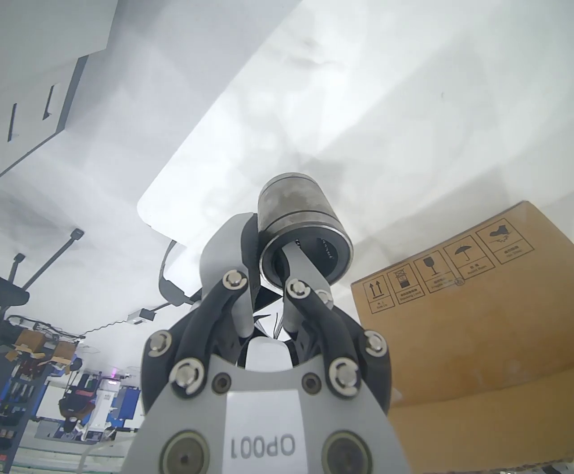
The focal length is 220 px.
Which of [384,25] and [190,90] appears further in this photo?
[190,90]

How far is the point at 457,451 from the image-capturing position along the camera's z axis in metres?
0.16

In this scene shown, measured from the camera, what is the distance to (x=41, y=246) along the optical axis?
1.25m

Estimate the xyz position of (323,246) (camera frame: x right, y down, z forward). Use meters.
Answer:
(0.034, 0.008, 0.143)

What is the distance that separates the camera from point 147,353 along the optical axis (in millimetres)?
68

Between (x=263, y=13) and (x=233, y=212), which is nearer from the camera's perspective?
(x=233, y=212)

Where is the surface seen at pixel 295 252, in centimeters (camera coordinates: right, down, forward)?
(1.3, 1.0, 11.6)

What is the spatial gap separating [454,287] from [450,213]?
3.31 inches

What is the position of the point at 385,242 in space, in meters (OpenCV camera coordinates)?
(0.143, 0.011, 0.268)

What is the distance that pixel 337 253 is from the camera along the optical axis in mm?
129

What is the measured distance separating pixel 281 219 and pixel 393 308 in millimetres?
239

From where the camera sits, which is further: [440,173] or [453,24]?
[440,173]

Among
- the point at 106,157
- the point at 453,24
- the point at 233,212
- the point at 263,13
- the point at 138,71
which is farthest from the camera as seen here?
the point at 106,157

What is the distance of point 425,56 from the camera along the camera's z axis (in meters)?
0.13

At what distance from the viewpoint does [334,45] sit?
127mm

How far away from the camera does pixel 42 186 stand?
0.92 m

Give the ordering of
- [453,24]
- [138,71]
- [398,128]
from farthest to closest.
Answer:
[138,71] > [398,128] > [453,24]

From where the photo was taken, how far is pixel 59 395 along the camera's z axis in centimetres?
309.6

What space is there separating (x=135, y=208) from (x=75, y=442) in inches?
182.58

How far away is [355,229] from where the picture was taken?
24.9 centimetres

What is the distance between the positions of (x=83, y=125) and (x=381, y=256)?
3.378 feet

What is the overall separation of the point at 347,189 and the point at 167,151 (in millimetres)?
816

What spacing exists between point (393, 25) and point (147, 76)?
76.9 centimetres
